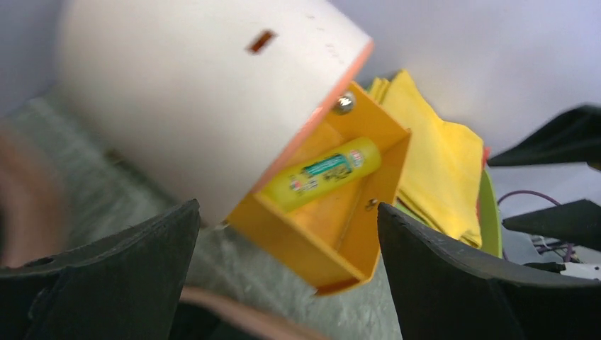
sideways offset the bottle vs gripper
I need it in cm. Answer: 1.6cm to the right, roughly.
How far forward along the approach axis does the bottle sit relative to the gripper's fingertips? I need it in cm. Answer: The bottle: 11.1cm.
